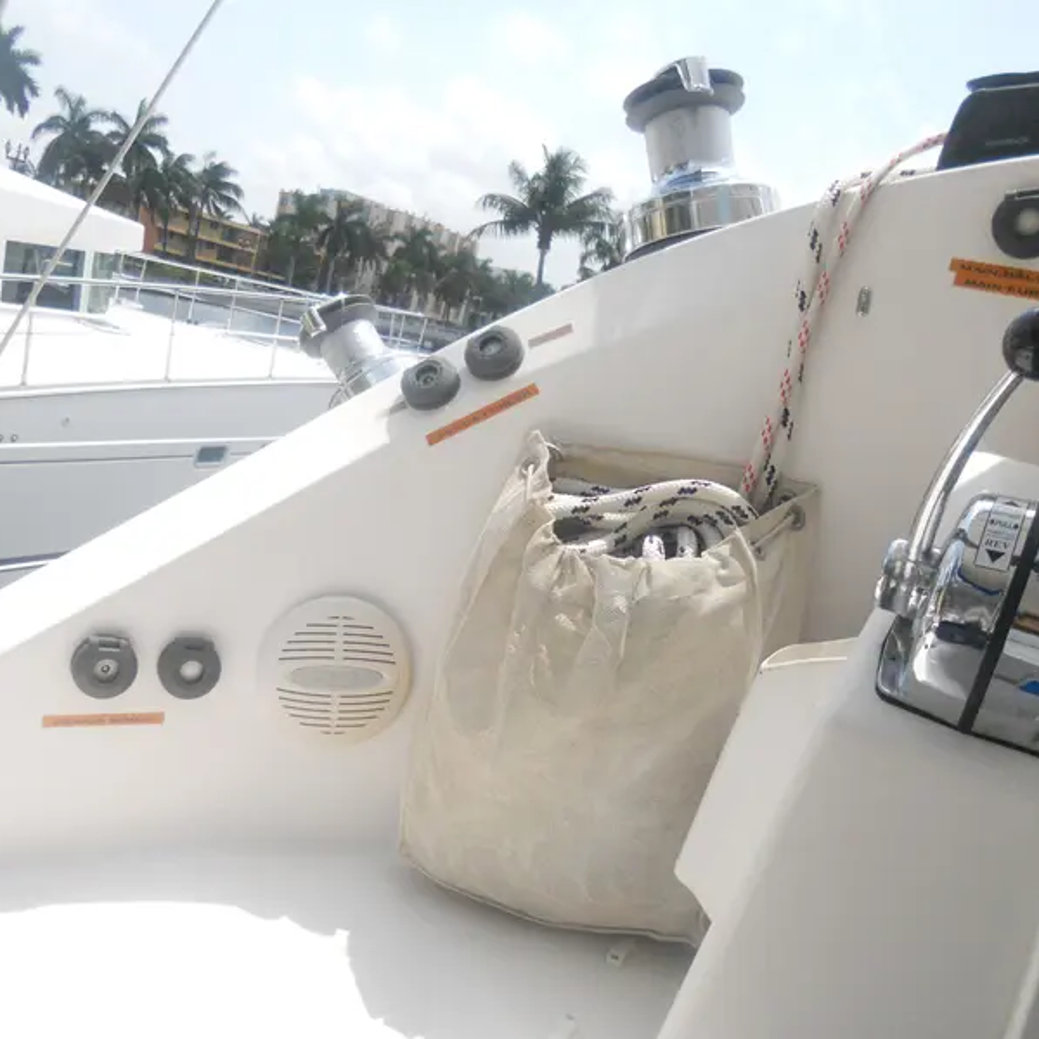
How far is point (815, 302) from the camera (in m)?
1.080
